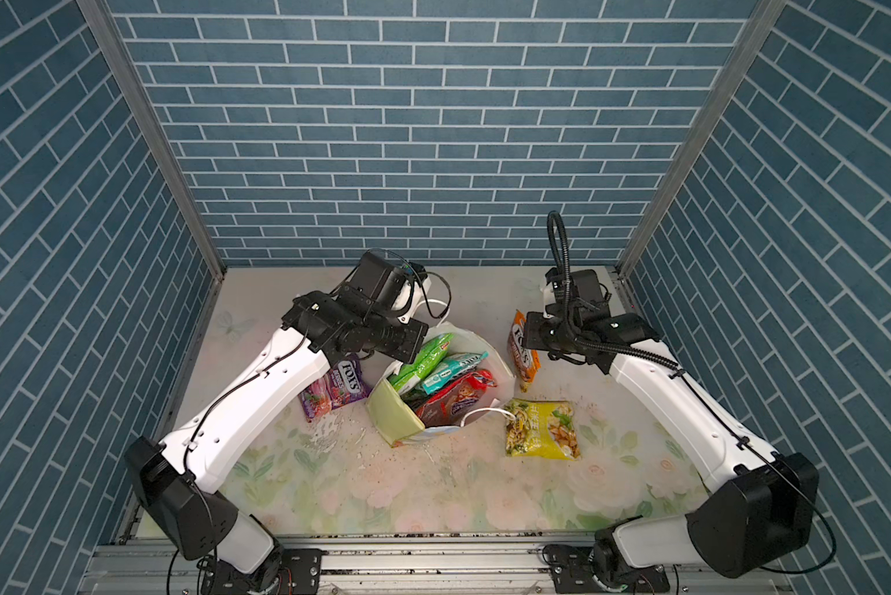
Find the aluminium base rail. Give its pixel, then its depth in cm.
(484, 592), 74.6 cm
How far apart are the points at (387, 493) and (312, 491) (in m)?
0.148
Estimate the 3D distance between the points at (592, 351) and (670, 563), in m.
0.291
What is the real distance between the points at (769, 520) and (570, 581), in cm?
43.5
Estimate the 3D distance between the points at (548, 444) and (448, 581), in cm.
32.1
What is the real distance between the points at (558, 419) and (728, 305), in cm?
41.9
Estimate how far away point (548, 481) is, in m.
0.863
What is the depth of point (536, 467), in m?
0.877
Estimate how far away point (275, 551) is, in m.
0.657
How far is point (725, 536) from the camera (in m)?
0.430
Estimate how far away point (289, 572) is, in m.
0.747
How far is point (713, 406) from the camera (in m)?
0.480
